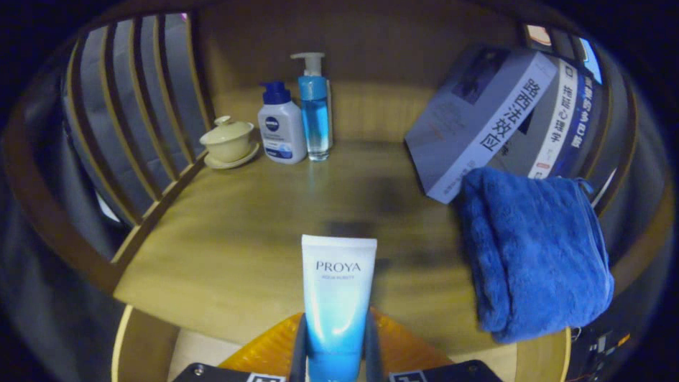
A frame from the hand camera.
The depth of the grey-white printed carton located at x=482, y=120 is 0.20 m.
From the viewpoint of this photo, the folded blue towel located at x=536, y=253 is 0.12 m away.
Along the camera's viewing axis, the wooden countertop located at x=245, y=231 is 0.23 m out.
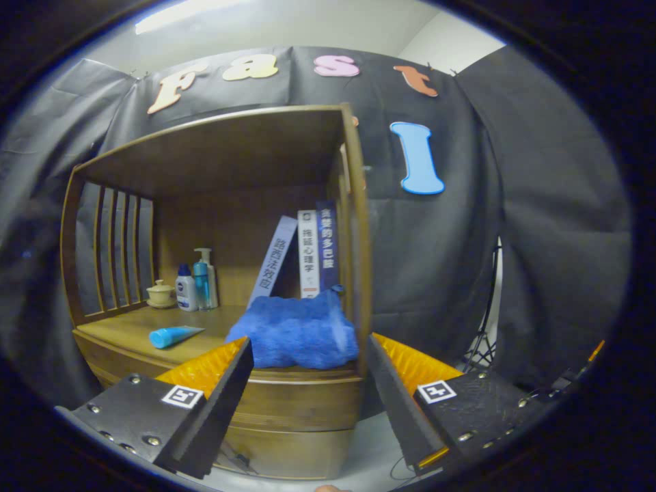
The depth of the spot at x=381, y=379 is 0.10 m.
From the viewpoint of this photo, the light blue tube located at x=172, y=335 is 0.27 m away.
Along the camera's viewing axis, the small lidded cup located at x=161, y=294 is 0.45 m out.
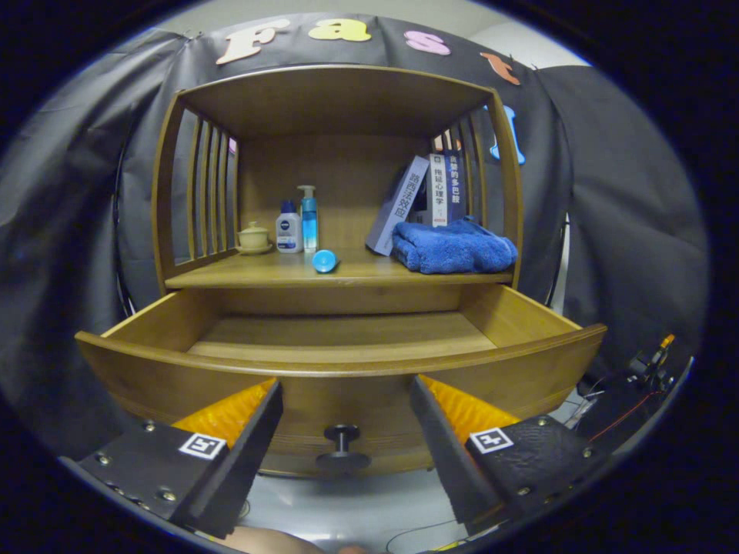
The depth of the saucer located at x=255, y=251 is 0.54 m.
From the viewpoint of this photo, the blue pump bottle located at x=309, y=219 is 0.57 m away.
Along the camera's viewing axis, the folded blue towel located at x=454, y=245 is 0.33 m out.
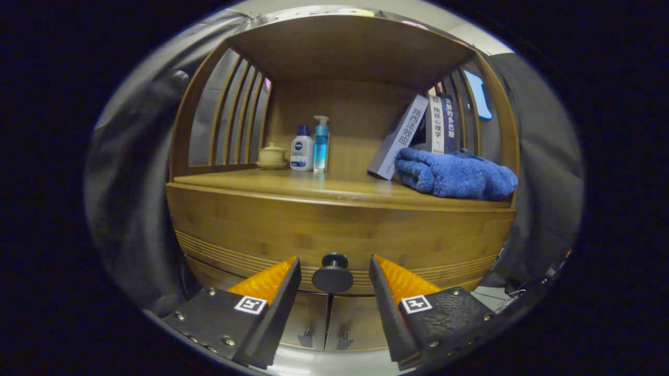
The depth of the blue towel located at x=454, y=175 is 0.16 m.
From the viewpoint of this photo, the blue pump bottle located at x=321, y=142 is 0.44 m away.
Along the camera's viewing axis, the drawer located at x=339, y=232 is 0.16 m out.
